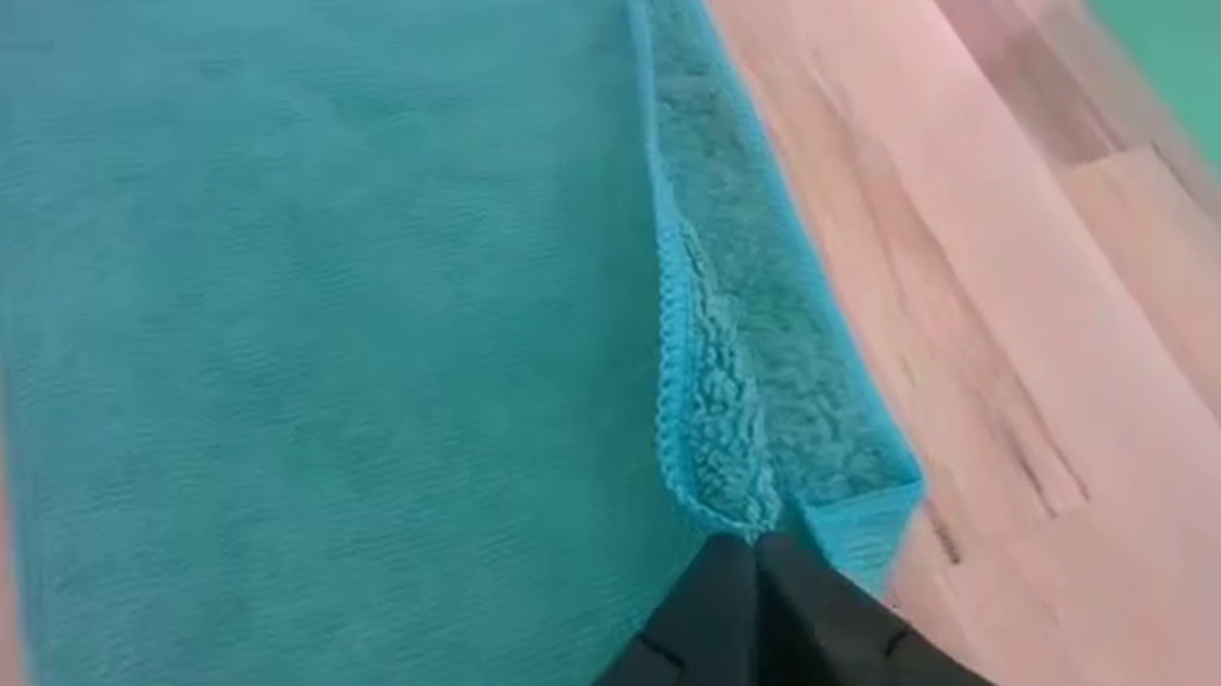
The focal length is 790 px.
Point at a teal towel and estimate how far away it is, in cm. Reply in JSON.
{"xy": [392, 229], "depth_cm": 15.4}
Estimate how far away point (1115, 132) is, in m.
0.212
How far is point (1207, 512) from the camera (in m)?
0.171
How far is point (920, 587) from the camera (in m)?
0.152
